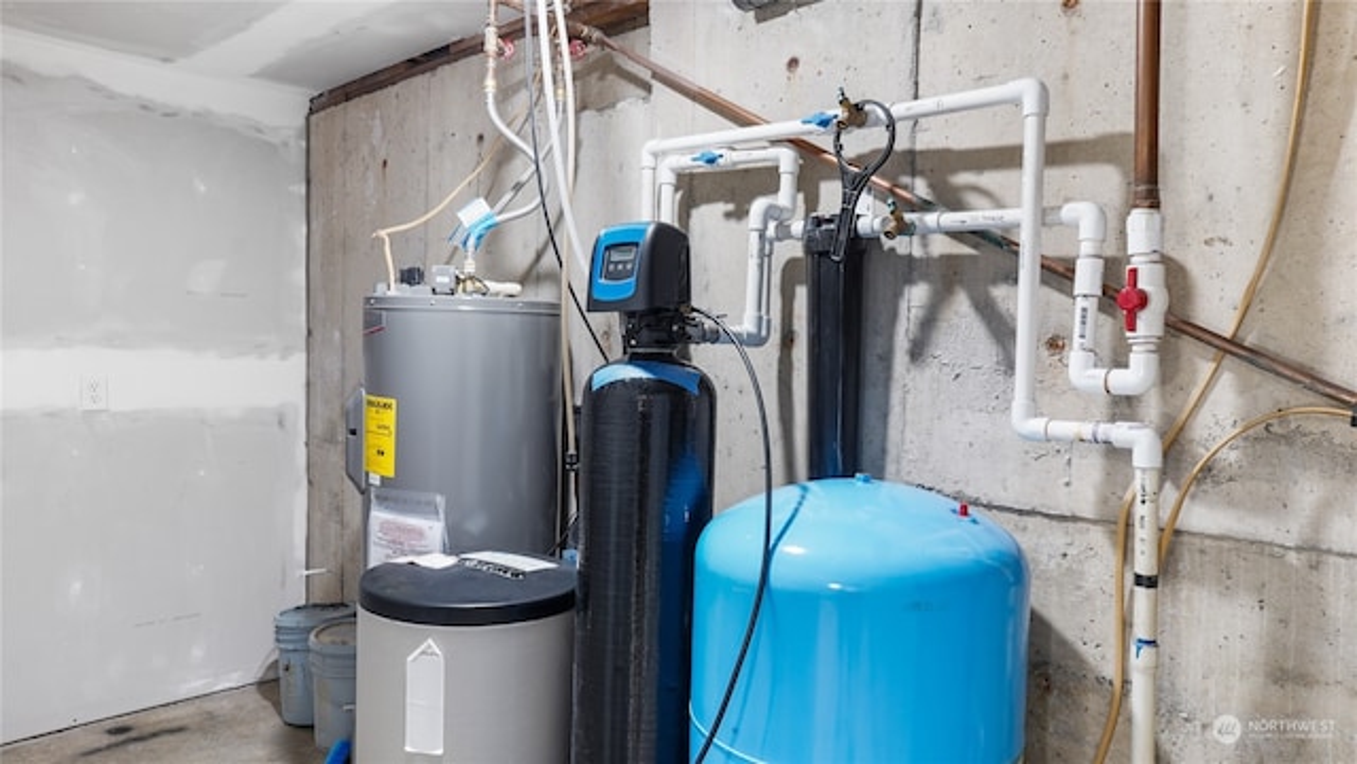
> Let me know the depth of the blue plastic container at <297, 656>. Report lengths in cm. Number only.
359
